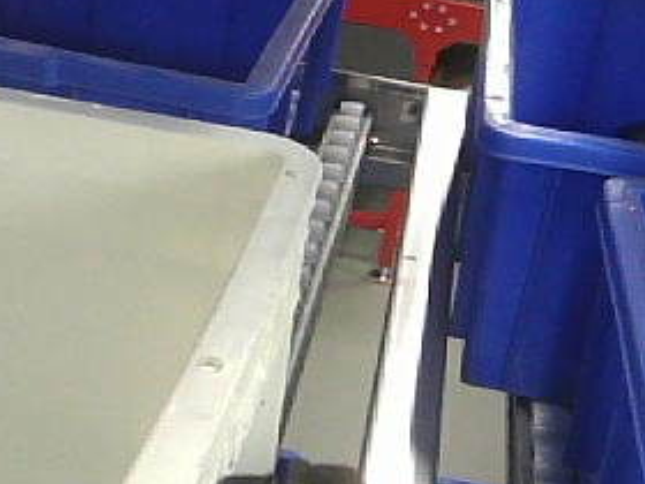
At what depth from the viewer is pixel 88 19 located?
114.4 centimetres

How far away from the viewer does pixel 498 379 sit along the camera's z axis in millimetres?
702

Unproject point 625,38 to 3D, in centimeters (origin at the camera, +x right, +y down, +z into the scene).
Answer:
(27.8, -18.7, 106.1)

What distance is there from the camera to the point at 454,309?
71.5 centimetres

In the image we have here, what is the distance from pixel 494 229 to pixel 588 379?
98 mm

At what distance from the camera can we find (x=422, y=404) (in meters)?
0.650

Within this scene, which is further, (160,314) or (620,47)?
(620,47)

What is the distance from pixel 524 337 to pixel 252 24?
54.9 cm

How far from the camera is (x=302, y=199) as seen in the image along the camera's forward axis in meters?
0.366

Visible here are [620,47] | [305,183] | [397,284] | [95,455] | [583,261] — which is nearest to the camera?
[305,183]

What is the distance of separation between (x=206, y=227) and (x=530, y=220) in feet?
0.909

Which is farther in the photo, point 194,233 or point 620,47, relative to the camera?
point 620,47

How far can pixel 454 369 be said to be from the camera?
2.372ft

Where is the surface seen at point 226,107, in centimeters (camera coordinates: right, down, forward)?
(-5.3, -7.5, 63.6)

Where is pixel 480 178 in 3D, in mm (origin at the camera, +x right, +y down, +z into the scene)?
(89, -36, 646)

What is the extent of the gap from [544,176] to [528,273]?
2.56 inches

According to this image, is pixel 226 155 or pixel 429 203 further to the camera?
pixel 429 203

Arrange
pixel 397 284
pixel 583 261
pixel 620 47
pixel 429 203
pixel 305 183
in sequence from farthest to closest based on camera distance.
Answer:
pixel 620 47 → pixel 429 203 → pixel 397 284 → pixel 583 261 → pixel 305 183

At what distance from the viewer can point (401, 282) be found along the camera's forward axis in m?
0.775

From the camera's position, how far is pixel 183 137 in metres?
0.403

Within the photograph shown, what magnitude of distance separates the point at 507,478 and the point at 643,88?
530 mm

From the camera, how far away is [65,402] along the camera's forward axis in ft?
1.489

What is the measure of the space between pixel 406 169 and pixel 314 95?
0.155 metres
